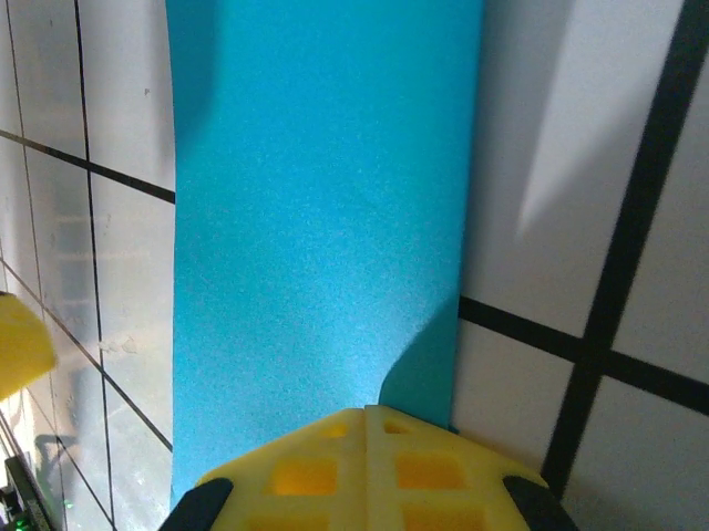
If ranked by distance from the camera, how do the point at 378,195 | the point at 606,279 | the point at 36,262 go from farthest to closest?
the point at 36,262 > the point at 378,195 > the point at 606,279

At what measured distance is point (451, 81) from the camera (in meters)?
0.07

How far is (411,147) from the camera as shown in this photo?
0.08 meters

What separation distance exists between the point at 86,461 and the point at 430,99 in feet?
0.98

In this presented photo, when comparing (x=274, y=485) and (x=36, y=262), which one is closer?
(x=274, y=485)

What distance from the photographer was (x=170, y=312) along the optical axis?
15.4 cm

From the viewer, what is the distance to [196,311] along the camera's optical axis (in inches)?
5.32

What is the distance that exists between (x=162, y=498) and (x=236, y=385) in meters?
0.10

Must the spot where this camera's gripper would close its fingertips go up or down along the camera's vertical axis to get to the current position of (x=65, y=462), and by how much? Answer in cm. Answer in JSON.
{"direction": "down", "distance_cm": 10.0}

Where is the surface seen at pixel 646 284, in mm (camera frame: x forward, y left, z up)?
(57, -39, -2)

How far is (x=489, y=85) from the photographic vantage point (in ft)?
0.22

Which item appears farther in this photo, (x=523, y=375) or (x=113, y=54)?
(x=113, y=54)

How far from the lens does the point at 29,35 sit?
0.689 feet

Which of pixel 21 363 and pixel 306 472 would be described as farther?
pixel 21 363

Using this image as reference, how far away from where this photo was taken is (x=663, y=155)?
5.4 cm

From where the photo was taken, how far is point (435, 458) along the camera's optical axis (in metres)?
0.07

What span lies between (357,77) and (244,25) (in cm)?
3.7

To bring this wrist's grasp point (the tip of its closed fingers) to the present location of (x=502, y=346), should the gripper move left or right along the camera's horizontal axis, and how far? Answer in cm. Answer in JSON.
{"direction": "right", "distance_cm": 2.2}

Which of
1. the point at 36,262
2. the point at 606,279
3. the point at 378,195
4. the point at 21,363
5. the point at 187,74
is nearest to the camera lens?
the point at 606,279

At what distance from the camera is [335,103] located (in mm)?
85

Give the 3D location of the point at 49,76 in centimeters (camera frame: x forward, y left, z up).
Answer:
(20.0, 14.1, 8.9)

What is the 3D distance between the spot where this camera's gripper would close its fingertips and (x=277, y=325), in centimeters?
3.4

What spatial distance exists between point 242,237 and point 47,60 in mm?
165

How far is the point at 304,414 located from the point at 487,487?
5.7 centimetres

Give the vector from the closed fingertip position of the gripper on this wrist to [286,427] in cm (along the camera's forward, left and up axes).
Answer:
(2.1, 2.0, -0.7)

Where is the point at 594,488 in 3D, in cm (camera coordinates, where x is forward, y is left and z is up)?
(6.6, -3.7, -3.3)

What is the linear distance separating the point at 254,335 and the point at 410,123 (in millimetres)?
70
